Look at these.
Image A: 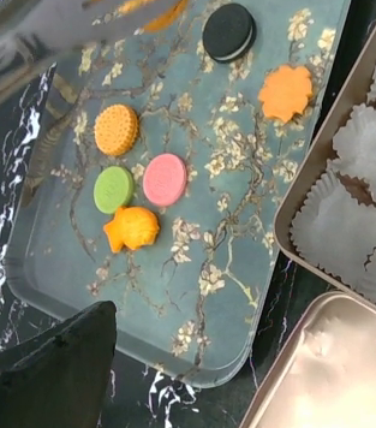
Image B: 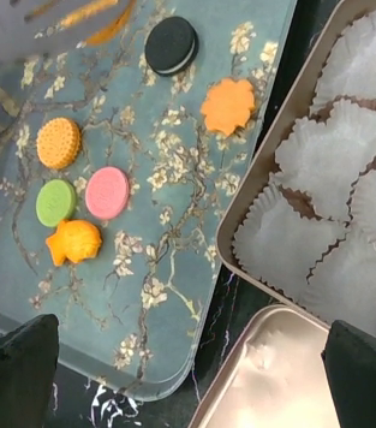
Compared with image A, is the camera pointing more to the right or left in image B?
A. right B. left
A. right
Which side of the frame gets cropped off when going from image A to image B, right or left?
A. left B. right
A. left
